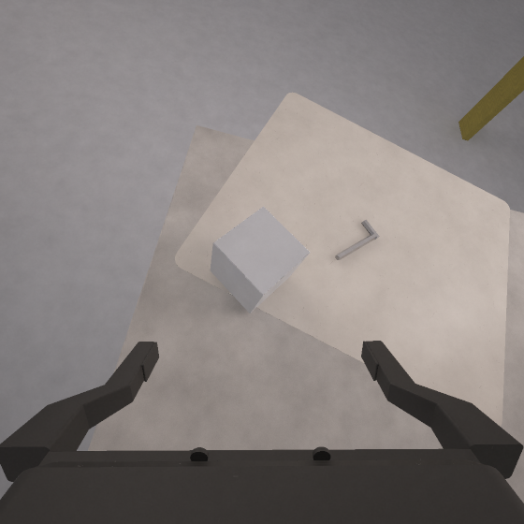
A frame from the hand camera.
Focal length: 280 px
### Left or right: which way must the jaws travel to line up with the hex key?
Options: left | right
right

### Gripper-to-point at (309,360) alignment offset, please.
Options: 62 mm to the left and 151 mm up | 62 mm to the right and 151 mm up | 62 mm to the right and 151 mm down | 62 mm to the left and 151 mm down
62 mm to the right and 151 mm down

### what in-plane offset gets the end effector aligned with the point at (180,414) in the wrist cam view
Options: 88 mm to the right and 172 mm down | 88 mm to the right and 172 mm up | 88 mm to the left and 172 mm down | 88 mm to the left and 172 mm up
88 mm to the left and 172 mm down

